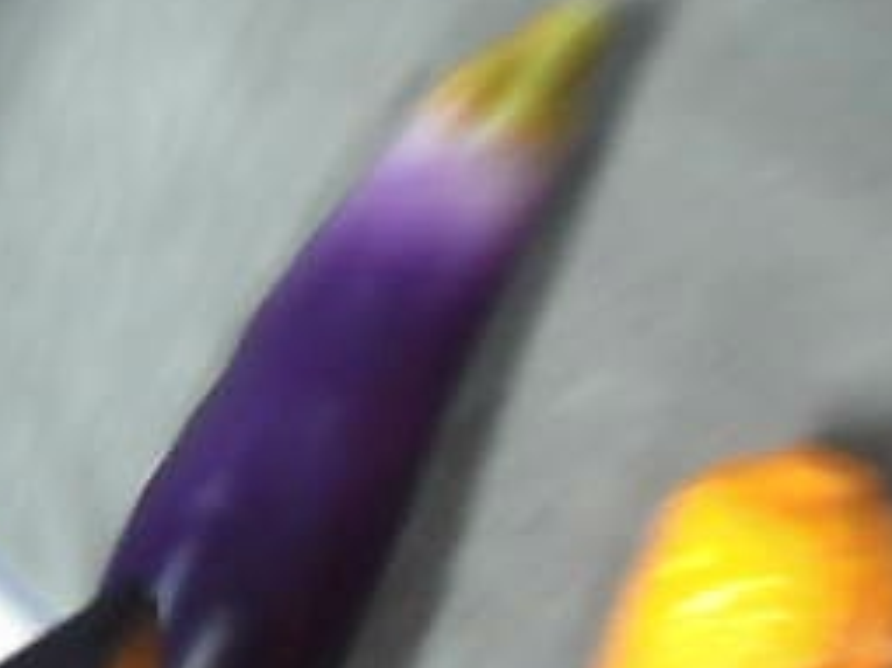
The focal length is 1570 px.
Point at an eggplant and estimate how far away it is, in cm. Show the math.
Location: (264, 526)
Edges: (218, 384), (416, 472)
Span in the image = √((416 - 218)² + (472 - 384)²) = 217 px
Actual span ≈ 4.5 cm
Distance = focal length × actual span / span in the image = 1570 × 4.5 / 217 = 32.6 cm
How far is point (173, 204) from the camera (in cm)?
38.6
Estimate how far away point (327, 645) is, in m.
0.316
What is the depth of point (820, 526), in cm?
25.3
